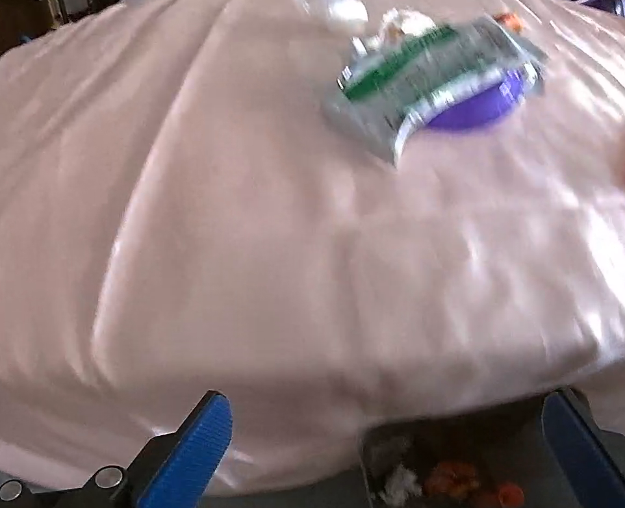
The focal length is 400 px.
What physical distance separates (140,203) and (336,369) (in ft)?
0.429

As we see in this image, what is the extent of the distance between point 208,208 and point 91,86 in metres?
0.220

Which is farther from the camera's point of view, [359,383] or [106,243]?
[106,243]

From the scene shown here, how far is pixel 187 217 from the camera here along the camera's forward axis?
185 mm

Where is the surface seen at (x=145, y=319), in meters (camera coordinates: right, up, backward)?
(-0.070, -0.026, -0.155)

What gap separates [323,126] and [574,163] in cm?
15.0

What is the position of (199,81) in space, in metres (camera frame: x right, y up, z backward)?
(-0.085, 0.123, -0.263)

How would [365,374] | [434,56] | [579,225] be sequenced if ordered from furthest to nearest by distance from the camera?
[434,56], [579,225], [365,374]

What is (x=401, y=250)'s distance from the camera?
165mm

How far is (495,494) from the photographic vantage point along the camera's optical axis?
13.84 inches

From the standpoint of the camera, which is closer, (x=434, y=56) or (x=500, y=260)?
(x=500, y=260)

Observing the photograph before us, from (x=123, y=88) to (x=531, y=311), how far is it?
317 mm

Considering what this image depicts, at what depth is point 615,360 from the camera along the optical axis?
0.491 feet

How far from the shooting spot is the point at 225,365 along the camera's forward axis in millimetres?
144

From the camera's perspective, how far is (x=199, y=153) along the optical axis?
0.698ft

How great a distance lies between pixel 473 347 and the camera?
5.48 inches

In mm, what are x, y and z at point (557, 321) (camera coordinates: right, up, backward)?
(99, -27, -139)

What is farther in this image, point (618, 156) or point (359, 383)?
point (618, 156)

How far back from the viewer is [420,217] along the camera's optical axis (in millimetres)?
176

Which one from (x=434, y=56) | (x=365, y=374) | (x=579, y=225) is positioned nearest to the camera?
(x=365, y=374)

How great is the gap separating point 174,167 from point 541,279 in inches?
7.55

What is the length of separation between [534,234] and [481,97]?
0.276 ft

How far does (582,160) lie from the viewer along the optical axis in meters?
0.197
